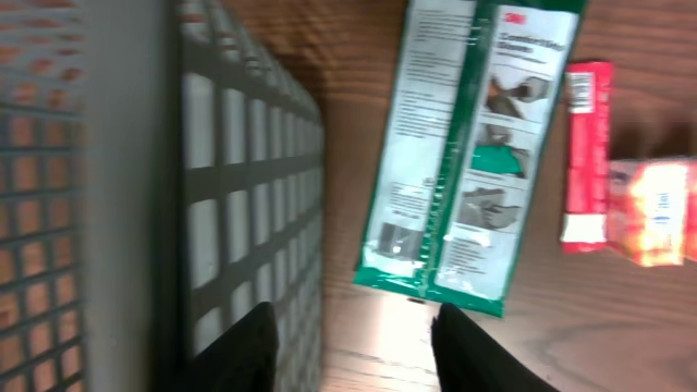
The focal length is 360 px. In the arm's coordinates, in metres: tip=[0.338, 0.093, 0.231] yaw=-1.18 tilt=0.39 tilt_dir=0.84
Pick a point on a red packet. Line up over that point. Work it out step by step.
Red packet: at (589, 75)
Going straight down, the gripper lands at: (394, 208)
Error right in the image ≈ 0.154 m
Error up in the image ≈ 0.113 m
Image right, in the arm's axes = (cos(yaw), sin(yaw)) = (cos(-1.18), sin(-1.18)) = (0.381, -0.925)
Image up, in the arm's axes = (-sin(yaw), cos(yaw)) = (0.925, 0.381)
Move = error right × image right + error up × image up = 0.154 × (0.381, -0.925) + 0.113 × (0.925, 0.381) = (0.163, -0.099) m
New position = tip + move = (0.338, 0.093) + (0.163, -0.099) = (0.501, -0.006) m
Distance to move = √(0.163² + (-0.099)²) = 0.191 m
Lined up to begin with (within 0.02 m)? 0.191 ≥ 0.02, so no
